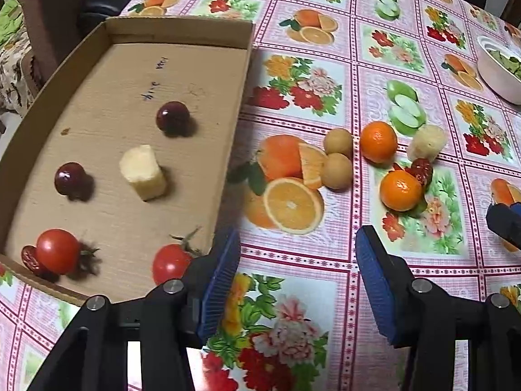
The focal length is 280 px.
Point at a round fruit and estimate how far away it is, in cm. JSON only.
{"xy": [399, 191], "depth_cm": 20.2}
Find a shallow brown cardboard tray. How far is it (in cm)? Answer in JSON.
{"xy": [97, 109], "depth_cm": 22.5}
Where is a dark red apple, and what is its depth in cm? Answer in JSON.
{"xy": [171, 117], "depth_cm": 21.0}
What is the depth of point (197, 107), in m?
0.245
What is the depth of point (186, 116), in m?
0.220
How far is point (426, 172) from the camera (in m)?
0.226
